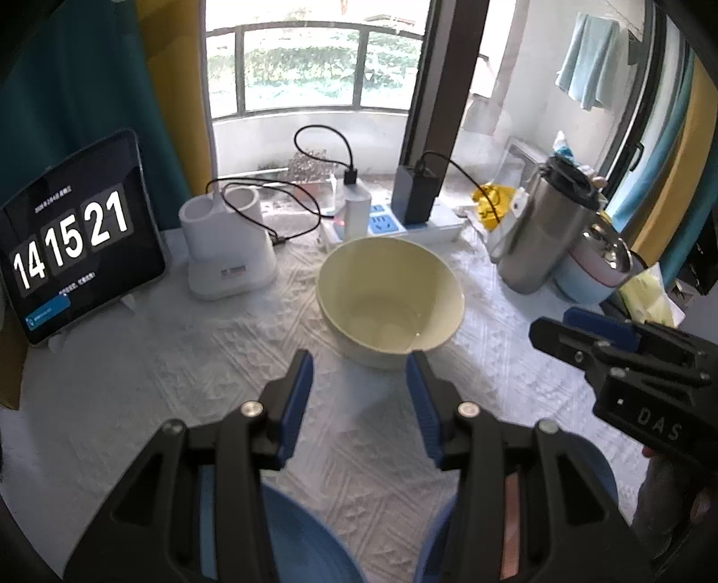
Is the distance from the camera to pixel [444, 172] greater than the distance to pixel [469, 78]? yes
camera to pixel [207, 418] distance pls
I need it in centimetres. Digits only. 18.3
Looking at this photo, what's the depth of pixel [566, 356] in centimetres? Digits only. 10.3
Can you tell how far pixel [375, 219] is from the camera in centimetres? Digits only. 32.9
Depth-wise, which is further back, pixel [535, 237] or pixel [418, 215]? pixel [418, 215]
how far apart pixel [375, 219] and pixel [444, 172]
I need it in centimetres. Digits only. 23.1
Please compute the straight-line distance between pixel [207, 418] and pixel [418, 215]. I need it in centimetres. Digits only. 30.9
